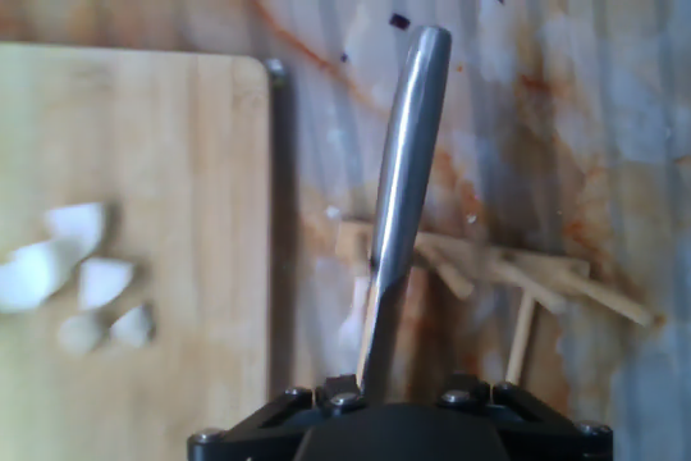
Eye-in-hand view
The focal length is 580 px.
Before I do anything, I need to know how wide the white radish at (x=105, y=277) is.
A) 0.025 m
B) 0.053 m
A) 0.025 m
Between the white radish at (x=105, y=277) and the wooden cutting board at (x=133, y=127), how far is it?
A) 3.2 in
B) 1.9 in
A) 3.2 in
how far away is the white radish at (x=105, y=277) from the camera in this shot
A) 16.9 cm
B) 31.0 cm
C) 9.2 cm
B) 31.0 cm
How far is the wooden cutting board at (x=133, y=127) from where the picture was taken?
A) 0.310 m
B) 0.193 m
A) 0.310 m
